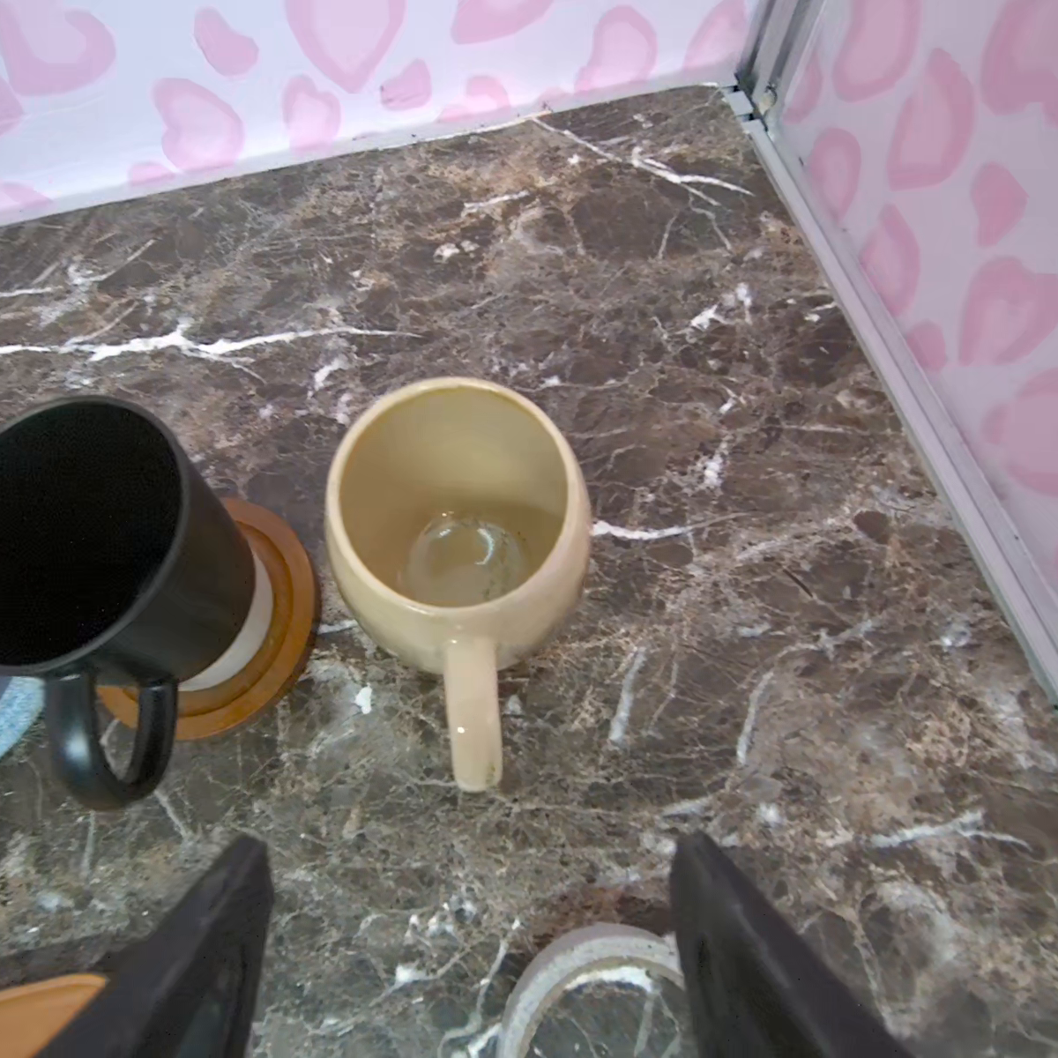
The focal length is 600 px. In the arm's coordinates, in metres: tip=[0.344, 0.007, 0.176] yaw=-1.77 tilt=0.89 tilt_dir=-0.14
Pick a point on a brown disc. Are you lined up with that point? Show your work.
Brown disc: pixel (289, 597)
Going straight down, the gripper lands at: (490, 834)
Gap right in the picture ≈ -0.092 m
Gap up in the picture ≈ 0.096 m
Picture right, in the arm's axes = (cos(yaw), sin(yaw)) = (cos(-1.77), sin(-1.77)) = (-0.198, -0.980)
Picture up, in the arm's axes = (-sin(yaw), cos(yaw)) = (0.980, -0.198)
Move = gap right × picture right + gap up × picture up = -0.092 × (-0.198, -0.980) + 0.096 × (0.980, -0.198) = (0.112, 0.071) m
Goal = tip + move = (0.344, 0.007) + (0.112, 0.071) = (0.456, 0.078) m
Distance to move = √(0.112² + 0.071²) = 0.133 m
Lined up (within 0.02 m)? 0.133 ≥ 0.02, so no
